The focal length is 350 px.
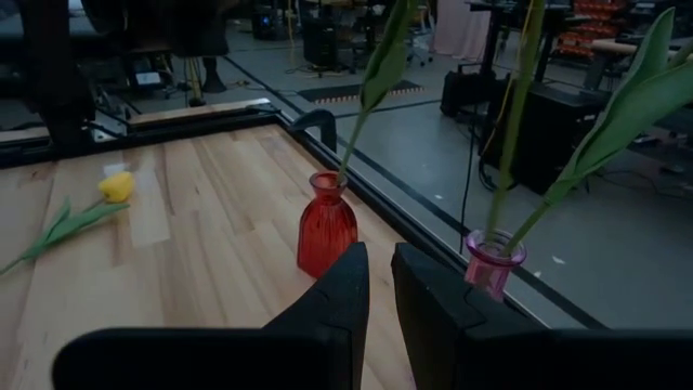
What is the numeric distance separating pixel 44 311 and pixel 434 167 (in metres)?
2.261

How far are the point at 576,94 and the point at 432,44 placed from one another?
11.589 ft

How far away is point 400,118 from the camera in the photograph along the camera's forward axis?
316.6 cm

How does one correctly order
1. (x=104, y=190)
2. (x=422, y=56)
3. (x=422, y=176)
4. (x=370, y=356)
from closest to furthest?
(x=370, y=356)
(x=104, y=190)
(x=422, y=176)
(x=422, y=56)

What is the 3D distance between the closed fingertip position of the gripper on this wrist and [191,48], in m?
0.178

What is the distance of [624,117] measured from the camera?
16.2 cm

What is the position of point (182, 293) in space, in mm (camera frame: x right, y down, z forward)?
(-169, 97, 353)

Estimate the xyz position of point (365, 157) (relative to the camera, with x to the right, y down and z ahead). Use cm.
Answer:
(11.1, -27.6, 250.1)

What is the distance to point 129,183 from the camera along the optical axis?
489 mm

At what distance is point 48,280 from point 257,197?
247 mm

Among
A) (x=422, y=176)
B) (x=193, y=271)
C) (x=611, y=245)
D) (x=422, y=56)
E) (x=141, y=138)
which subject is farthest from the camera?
(x=422, y=56)

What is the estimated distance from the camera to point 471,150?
2366mm

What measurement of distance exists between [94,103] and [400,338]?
646 millimetres

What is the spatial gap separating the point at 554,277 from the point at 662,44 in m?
1.630

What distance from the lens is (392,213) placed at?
1.510ft

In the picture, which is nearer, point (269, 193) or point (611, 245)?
point (269, 193)

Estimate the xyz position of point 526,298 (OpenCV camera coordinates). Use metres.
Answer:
(0.729, 0.419, 1.442)

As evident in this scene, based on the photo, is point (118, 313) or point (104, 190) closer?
point (118, 313)

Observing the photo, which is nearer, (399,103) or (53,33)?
(53,33)

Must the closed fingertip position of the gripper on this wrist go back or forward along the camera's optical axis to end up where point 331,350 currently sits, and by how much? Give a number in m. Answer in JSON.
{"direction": "back", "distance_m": 0.072}

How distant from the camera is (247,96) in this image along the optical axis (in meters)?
3.483

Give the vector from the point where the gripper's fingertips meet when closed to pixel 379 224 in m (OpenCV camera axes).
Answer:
(0.029, 0.018, 0.354)

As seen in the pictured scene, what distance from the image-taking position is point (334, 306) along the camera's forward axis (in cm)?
6.6

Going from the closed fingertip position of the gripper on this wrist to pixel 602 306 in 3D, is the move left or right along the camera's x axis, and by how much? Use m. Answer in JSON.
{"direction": "right", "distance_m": 1.016}

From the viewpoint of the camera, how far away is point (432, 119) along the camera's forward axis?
3.157 m

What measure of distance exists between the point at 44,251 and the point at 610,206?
2489 millimetres

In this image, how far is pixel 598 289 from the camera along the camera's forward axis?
1488 mm
